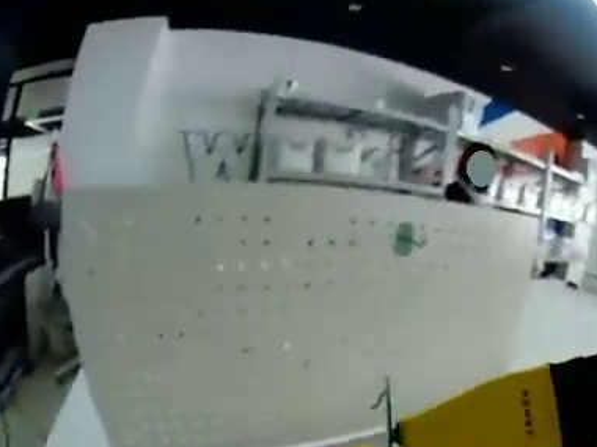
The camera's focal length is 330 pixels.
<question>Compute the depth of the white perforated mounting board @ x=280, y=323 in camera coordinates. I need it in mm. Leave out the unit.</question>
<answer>388</answer>
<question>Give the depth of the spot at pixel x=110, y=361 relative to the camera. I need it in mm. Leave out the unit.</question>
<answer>336</answer>
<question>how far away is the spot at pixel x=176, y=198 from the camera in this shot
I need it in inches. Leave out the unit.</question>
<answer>13.5</answer>
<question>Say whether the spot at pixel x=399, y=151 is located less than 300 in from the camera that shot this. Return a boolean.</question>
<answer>True</answer>
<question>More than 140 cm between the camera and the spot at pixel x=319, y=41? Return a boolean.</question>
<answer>True</answer>
